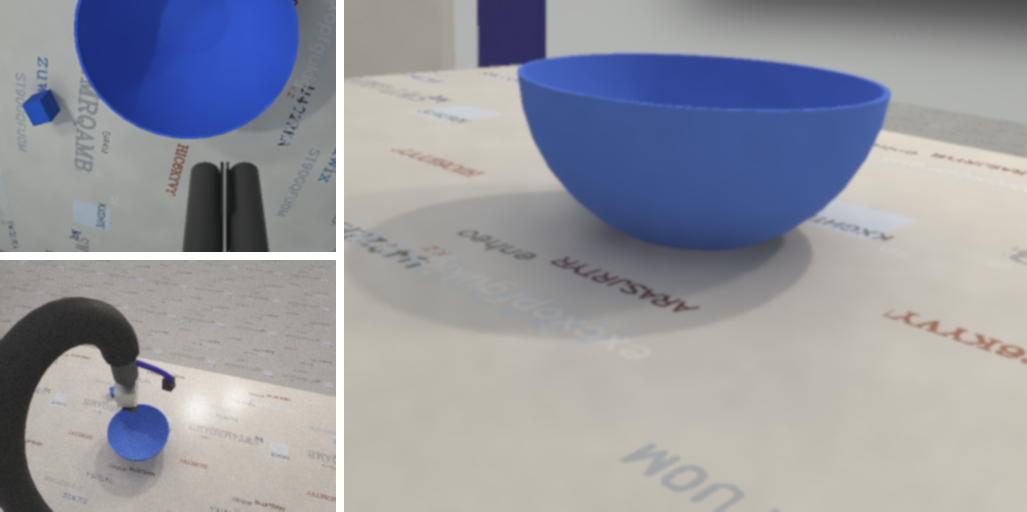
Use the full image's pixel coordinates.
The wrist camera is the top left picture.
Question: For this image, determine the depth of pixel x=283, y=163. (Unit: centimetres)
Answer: ~42.3 cm

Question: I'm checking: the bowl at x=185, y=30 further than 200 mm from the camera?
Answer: yep

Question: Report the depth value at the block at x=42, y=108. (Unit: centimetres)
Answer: ~39.6 cm

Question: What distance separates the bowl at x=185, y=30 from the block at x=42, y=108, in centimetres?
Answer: ~19.0 cm

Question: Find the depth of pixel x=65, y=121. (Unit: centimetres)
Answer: ~43.8 cm

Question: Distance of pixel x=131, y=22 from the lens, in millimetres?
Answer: ~342 mm

